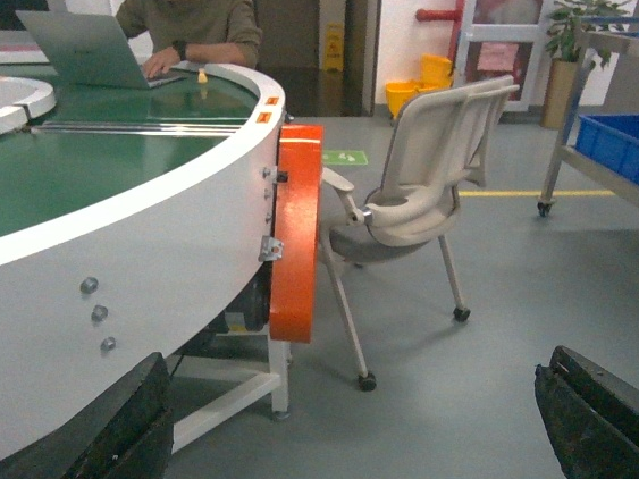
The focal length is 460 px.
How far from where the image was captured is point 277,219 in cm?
90.1

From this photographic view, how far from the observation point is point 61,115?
1085mm

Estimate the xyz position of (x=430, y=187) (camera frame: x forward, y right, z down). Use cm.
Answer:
(114.3, 27.4, -12.7)

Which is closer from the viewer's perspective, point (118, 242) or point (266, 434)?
point (118, 242)

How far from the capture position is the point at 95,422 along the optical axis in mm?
75

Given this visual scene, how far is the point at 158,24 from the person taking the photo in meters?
1.632

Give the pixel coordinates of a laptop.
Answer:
[87,49]

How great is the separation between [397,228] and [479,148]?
0.319 meters

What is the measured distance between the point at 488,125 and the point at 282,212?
0.659 m

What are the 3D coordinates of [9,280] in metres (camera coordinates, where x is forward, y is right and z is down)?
(0.447, -0.304, 0.041)

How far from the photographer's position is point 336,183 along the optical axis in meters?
1.161

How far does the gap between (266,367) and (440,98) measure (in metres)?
0.807

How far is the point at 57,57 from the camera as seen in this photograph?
4.387 ft

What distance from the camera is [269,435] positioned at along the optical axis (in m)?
1.242

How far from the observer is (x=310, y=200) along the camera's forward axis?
89.6 centimetres

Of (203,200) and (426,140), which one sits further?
(426,140)

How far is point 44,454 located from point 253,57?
167.2 cm

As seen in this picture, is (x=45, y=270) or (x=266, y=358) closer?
(x=45, y=270)
